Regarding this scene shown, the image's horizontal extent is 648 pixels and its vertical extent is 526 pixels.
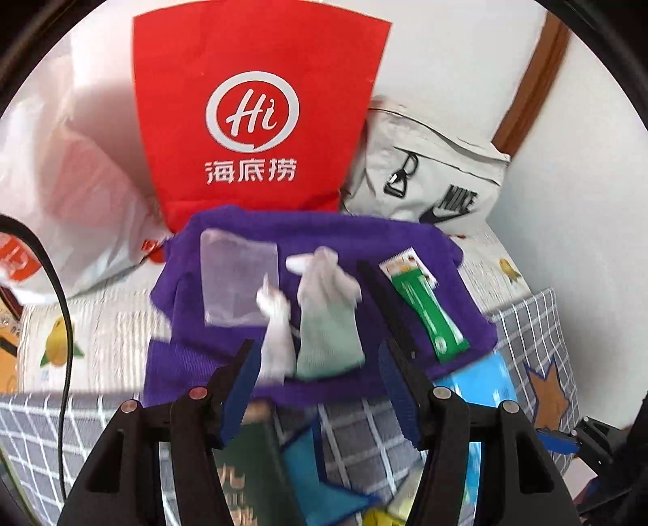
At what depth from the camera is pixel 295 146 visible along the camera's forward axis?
224 millimetres

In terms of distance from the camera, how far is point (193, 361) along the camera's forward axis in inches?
6.72

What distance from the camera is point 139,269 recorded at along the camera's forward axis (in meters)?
0.242

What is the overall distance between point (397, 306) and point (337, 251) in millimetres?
100

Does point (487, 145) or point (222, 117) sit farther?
point (487, 145)

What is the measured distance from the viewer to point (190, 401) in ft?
0.219

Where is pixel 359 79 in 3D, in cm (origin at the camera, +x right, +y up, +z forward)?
(3.7, 18.8, 17.3)

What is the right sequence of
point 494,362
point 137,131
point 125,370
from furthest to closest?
1. point 137,131
2. point 494,362
3. point 125,370

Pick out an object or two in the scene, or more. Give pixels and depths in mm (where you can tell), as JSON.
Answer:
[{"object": "purple towel", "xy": [324, 234], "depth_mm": 311}, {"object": "small fruit-print packet", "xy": [407, 265], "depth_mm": 321}, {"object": "black strap", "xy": [385, 301], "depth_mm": 286}, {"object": "clear plastic pouch", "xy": [239, 279]}, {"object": "beige Nike bag", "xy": [425, 178], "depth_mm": 296}, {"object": "white plastic bag", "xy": [69, 194]}]

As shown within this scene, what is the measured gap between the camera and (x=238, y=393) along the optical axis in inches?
3.20

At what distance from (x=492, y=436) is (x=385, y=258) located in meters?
0.283

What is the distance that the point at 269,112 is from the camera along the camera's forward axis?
186 mm

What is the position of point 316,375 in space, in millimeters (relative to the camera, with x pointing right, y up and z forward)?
(-3, -83, 209)

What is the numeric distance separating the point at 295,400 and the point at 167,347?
0.110m

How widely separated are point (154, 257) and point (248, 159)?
164 mm

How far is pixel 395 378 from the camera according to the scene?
9.0cm

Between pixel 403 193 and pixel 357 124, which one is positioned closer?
pixel 357 124

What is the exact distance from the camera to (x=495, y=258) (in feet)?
1.365
